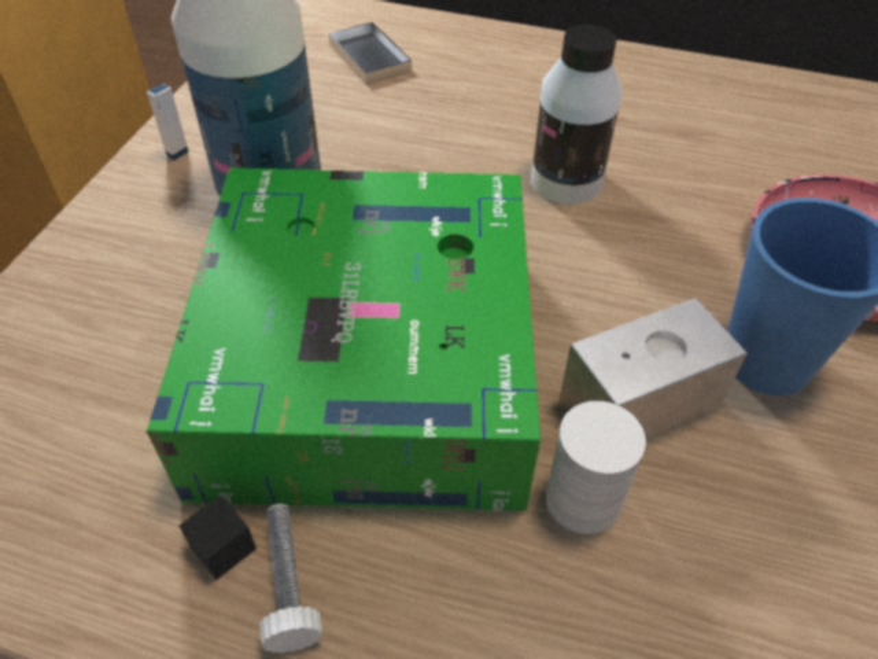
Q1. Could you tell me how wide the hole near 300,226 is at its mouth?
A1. 0.6 inches

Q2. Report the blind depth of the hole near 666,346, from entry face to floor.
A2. 0.2 inches

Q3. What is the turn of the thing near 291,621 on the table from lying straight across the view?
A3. 77 degrees

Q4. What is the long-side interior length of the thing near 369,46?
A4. 2.5 inches

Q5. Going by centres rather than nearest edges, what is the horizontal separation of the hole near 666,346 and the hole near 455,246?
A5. 4.4 inches

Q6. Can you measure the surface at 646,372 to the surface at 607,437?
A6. 1.9 inches

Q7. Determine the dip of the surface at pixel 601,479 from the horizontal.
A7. 90 degrees

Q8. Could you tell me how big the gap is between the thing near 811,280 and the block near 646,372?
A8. 0.6 inches

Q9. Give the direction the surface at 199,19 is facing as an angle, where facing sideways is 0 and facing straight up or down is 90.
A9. 31 degrees

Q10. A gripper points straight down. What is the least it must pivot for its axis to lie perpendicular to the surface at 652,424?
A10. 90 degrees

